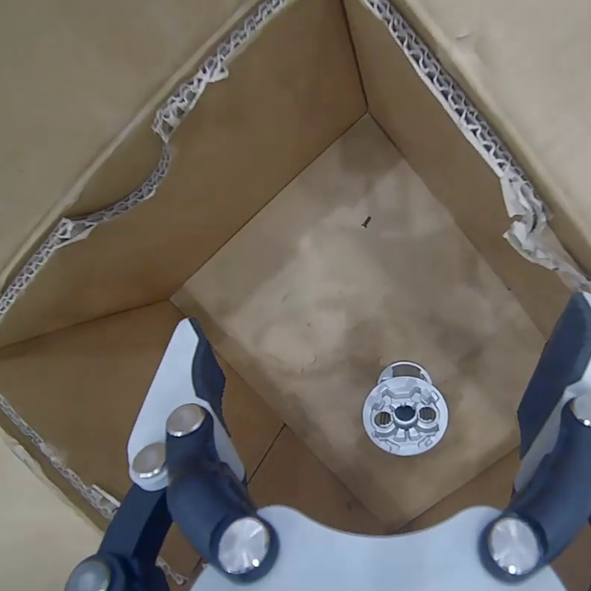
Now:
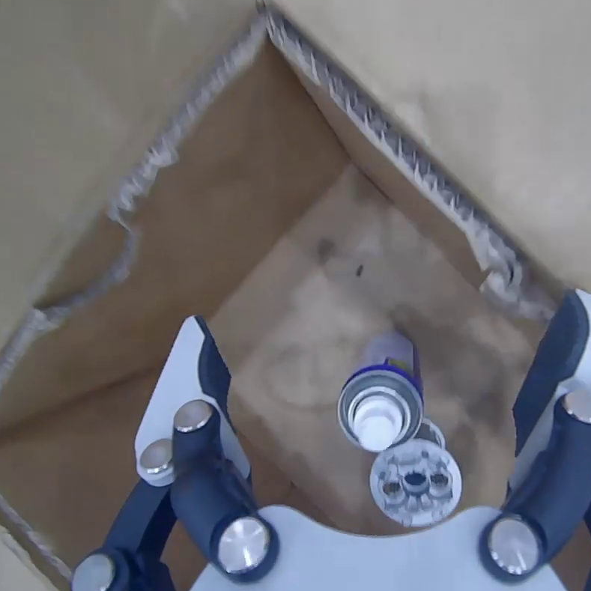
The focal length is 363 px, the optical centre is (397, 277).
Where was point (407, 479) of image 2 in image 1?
[403, 415]
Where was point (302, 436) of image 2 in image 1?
[297, 377]
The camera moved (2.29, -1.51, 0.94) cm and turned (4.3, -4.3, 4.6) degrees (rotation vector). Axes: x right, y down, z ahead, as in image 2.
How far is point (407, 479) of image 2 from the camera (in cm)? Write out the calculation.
Match in image 1: (403, 415)
Lens distortion: small
Without the rotation = (403, 415) rotated by (-4.3, 4.3, -4.6) degrees = (444, 446)
Shift in x = 444 - 407 = 37 px
Pixels from centre = 444 - 397 = 47 px
Depth = (focal length · move right - pixels from centre · move ahead) / shift = (363 · 2.29 - 47 · 0.94) / 37 = (831.27 - 44.18) / 37 = 787.09 / 37 = 21.3 cm
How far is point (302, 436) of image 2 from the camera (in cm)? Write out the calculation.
Match in image 1: (297, 377)
Lens distortion: small
Without the rotation = (297, 377) rotated by (-4.3, 4.3, -4.6) degrees = (333, 412)
Shift in x = 333 - 302 = 31 px
Pixels from centre = 333 - 397 = -64 px
Depth = (focal length · move right - pixels from centre · move ahead) / shift = (363 · 2.29 - (-64) · 0.94) / 31 = (831.27 - (-60.16)) / 31 = 891.43 / 31 = 28.8 cm
